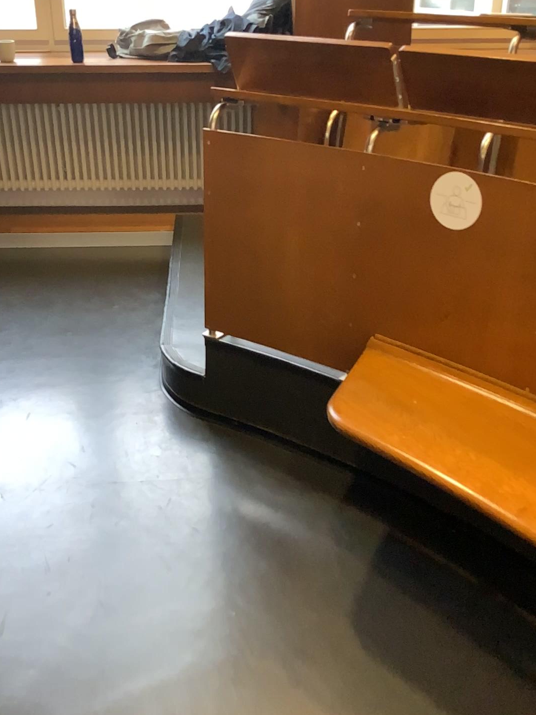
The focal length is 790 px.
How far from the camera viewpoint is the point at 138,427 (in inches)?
108

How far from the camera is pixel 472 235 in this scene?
1.93 meters

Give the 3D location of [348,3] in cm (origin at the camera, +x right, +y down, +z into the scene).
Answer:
(40, -176, 391)

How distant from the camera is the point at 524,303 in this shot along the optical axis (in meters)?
1.88

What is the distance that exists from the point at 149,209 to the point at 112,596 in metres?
3.02

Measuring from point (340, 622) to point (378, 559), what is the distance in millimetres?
262

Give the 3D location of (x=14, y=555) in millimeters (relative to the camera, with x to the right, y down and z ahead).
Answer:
(-686, 534, 2155)

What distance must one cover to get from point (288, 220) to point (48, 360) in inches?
53.8

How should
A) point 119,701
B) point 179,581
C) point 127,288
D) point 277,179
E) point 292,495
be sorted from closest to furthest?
point 119,701, point 179,581, point 277,179, point 292,495, point 127,288

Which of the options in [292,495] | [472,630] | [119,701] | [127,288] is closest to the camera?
[119,701]

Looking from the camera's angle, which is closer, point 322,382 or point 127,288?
point 322,382

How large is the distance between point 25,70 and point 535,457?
3386mm

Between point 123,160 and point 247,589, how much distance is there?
3.14 metres

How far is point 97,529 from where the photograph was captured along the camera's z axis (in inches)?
89.1

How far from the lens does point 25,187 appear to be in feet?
14.9

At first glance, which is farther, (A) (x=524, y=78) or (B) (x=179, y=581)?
(B) (x=179, y=581)

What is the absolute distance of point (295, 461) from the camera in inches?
101

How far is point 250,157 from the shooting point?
89.4 inches

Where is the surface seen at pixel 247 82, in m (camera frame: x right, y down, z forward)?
(-0.06, -0.81, 2.31)

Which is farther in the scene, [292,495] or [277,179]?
[292,495]

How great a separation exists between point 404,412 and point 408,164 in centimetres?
63

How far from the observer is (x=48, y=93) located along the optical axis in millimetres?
4091

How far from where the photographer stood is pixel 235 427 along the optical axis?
107 inches
